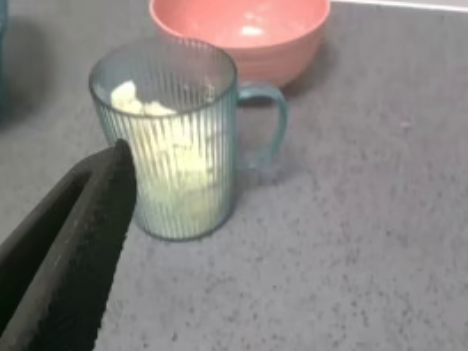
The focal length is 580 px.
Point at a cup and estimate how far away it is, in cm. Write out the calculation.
Position in the image: (167, 94)
Edges: (166, 37), (229, 213)
Size in pixels = √((229 - 166)² + (213 - 37)²) = 187 px
Physical size ≈ 12.0 cm
Depth = focal length × physical size / size in pixels = 580 × 12.0 / 187 = 37.2 cm
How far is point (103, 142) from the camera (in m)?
0.458
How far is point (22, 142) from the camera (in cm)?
45.4
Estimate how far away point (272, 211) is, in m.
0.410
